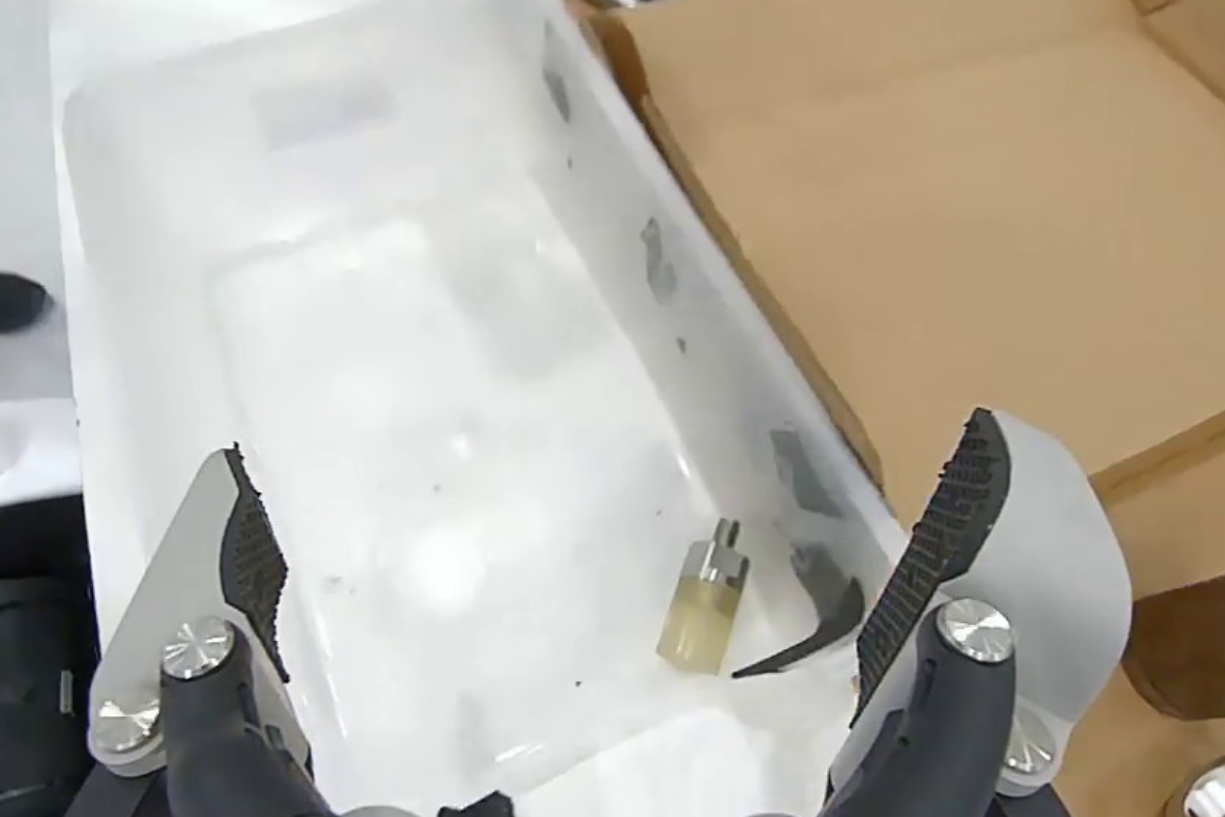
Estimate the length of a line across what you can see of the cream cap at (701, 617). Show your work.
Physical span ≈ 5.9 cm
Opposite edges: (685, 671), (731, 520)
Span in pixels = sqrt((731 - 685)^2 + (671 - 520)^2) = 158 px
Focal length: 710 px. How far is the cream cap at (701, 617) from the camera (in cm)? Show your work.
Distance = focal length * physical span / span in pixels = 710 * 5.9 / 158 = 26.5 cm
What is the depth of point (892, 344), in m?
0.268
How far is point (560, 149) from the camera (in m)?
0.333
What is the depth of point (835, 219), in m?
0.298
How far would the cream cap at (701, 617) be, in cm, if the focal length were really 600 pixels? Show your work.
Distance = focal length * physical span / span in pixels = 600 * 5.9 / 158 = 22.4 cm
